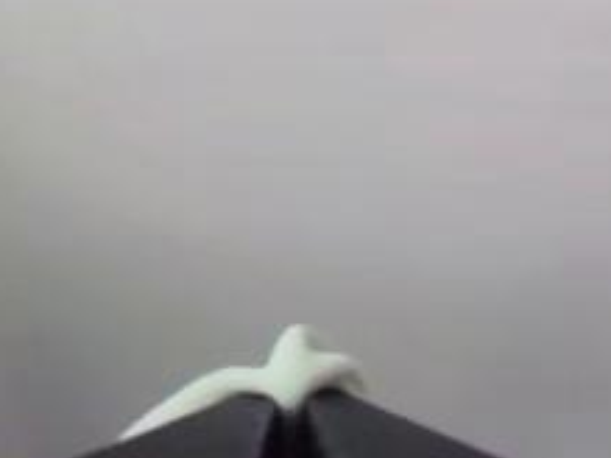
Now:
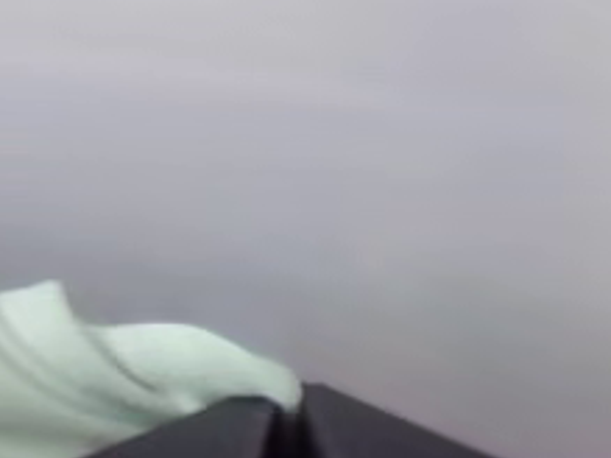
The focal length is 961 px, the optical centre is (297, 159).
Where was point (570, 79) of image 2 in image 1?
out of view
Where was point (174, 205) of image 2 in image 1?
out of view
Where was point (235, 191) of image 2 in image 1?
out of view
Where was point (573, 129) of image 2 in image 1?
out of view
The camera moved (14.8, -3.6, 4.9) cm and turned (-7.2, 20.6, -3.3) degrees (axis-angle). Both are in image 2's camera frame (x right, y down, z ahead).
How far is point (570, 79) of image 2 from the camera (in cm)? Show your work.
Same point in image 1: out of view, so can't triangulate
Depth ≈ 43.2 cm
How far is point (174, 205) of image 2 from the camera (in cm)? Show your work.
Same point in image 1: out of view, so can't triangulate
Depth ≈ 50.2 cm
